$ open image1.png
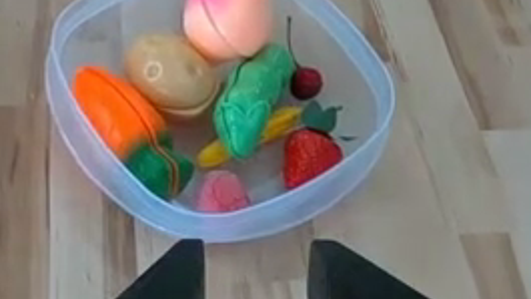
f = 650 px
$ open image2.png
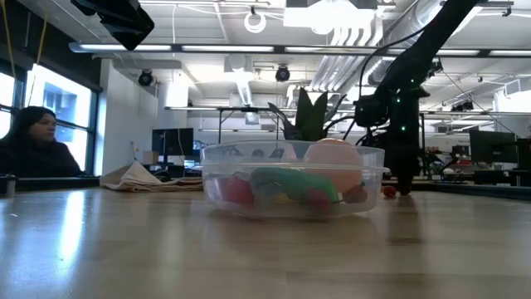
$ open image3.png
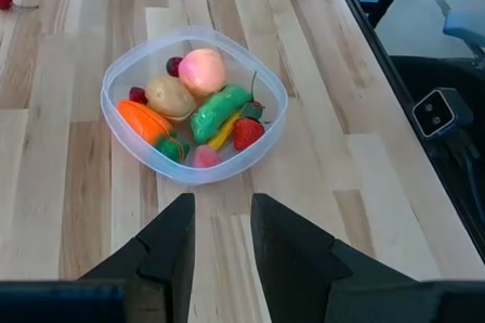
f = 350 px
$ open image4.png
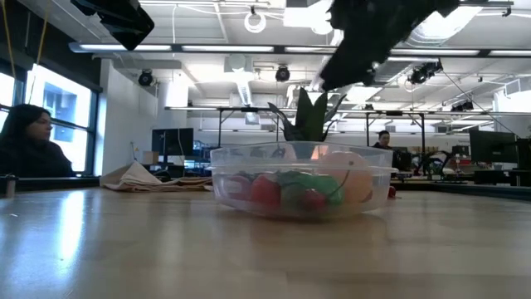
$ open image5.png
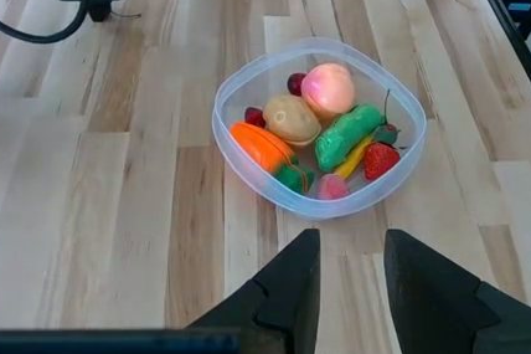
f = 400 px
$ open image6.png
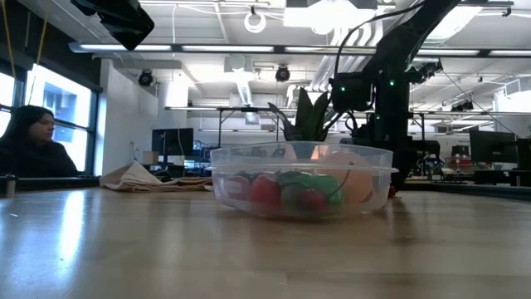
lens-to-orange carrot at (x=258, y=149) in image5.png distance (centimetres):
34
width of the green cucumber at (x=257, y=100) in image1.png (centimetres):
3
